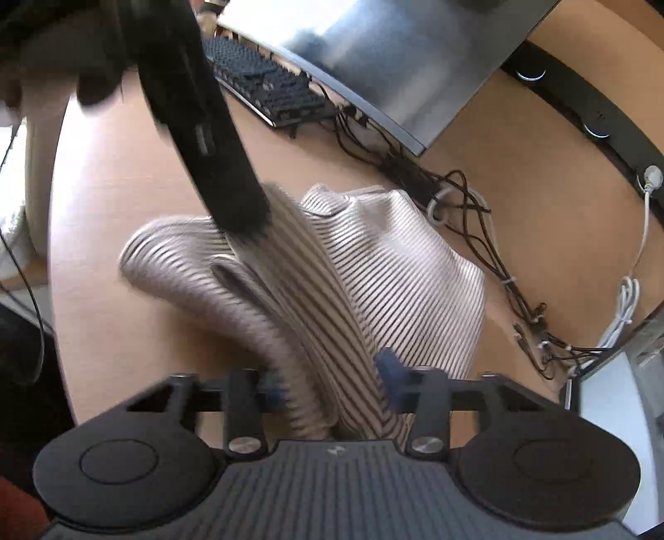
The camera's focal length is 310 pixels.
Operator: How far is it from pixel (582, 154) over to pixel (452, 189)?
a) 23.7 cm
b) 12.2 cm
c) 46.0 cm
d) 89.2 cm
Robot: a
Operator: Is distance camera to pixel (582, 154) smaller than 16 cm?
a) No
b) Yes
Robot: a
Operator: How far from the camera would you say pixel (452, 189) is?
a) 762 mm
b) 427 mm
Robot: b
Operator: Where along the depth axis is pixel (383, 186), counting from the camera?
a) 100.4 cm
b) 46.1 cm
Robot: b
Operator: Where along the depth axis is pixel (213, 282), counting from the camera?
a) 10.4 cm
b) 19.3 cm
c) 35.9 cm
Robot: a
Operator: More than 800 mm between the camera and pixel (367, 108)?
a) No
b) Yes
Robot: a
